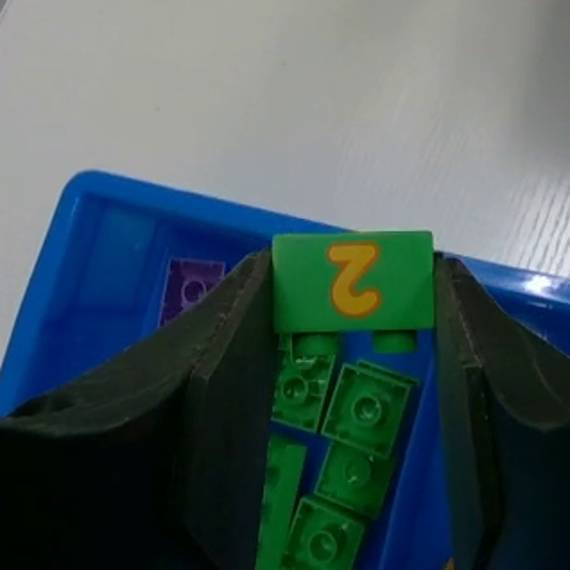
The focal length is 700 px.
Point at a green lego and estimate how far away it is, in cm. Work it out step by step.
Pixel: (328, 536)
Opposite edges: (290, 535), (355, 557)
Apparent span = sqrt((355 - 290)**2 + (557 - 535)**2) = 69 px
Real span ~ 3.0 cm
Depth = focal length * real span / apparent span = 700 * 3.0 / 69 = 30.4 cm
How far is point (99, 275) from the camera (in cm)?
32.8
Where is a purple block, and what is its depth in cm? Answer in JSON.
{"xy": [189, 276], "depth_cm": 34.9}
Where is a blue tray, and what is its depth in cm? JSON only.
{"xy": [92, 298], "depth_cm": 32.6}
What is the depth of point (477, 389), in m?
0.081
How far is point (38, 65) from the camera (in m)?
0.430
